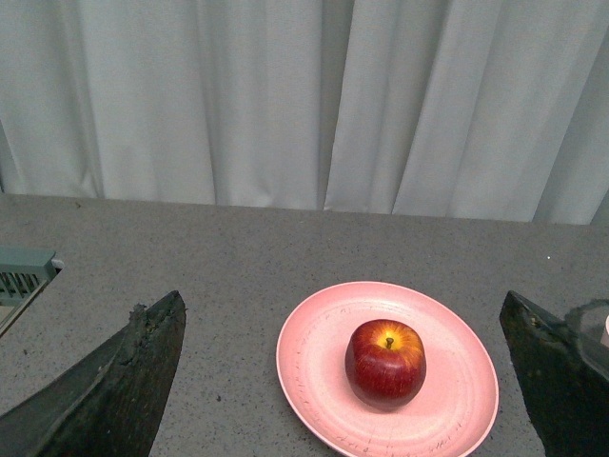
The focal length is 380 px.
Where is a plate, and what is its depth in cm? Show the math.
Pixel: (314, 380)
Edges: (277, 369), (494, 369)
Size in the image = 494 − 277 = 217 px
True size ≈ 22.6 cm
Distance = focal length × true size / size in the image = 380 × 22.6 / 217 = 39.6 cm
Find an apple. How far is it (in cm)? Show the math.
Pixel: (385, 364)
Edges: (385, 319), (385, 408)
Size in the image = 408 − 319 = 89 px
True size ≈ 8.2 cm
Distance = focal length × true size / size in the image = 380 × 8.2 / 89 = 35.0 cm
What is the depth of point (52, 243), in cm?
58.9
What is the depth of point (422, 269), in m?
0.577
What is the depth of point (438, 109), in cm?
59.0
